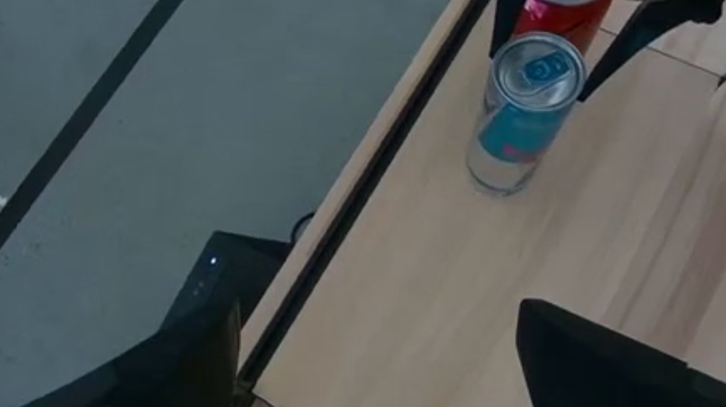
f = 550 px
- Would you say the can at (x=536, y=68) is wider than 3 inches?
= No.
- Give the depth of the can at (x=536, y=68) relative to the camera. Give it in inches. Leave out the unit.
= 12
